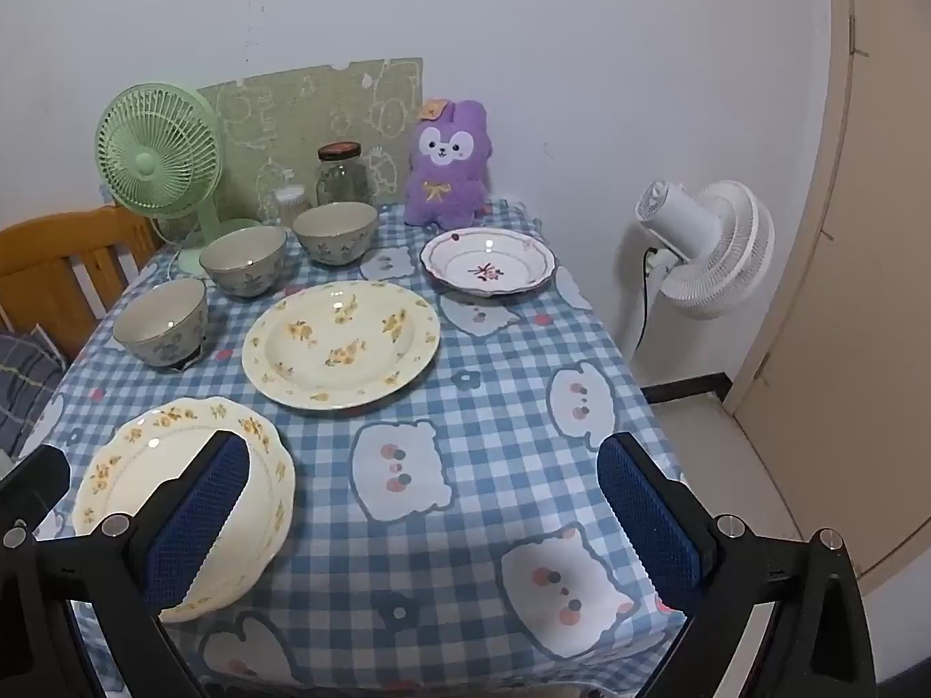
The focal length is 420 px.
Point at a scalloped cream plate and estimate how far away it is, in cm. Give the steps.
Pixel: (337, 344)
Opposite edges: (243, 364), (438, 325)
Apparent size = sqrt((438 - 243)^2 + (364 - 325)^2) = 199 px
Real size ≈ 20.5 cm
Depth = focal length * real size / apparent size = 420 * 20.5 / 199 = 43.3 cm
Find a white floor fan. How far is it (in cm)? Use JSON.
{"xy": [715, 237], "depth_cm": 63.0}
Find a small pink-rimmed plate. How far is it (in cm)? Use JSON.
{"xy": [484, 262], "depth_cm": 59.0}
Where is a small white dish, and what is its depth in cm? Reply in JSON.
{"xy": [171, 307], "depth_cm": 45.8}
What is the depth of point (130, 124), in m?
0.427
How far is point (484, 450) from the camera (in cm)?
34.7
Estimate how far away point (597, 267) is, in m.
0.910
